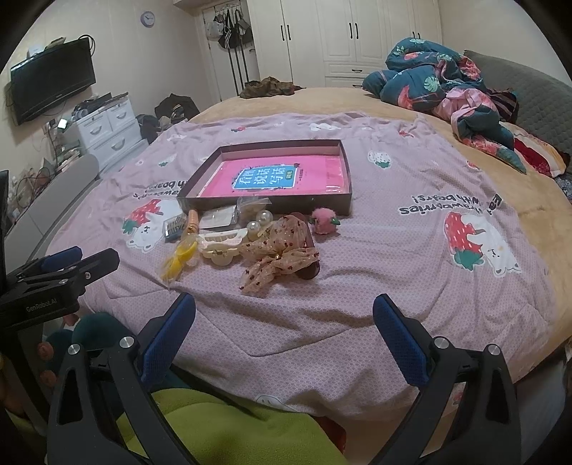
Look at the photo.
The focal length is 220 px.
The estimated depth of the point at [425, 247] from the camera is 0.256 meters.
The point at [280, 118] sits 0.718 meters from the camera.
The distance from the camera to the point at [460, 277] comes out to 0.213 meters.
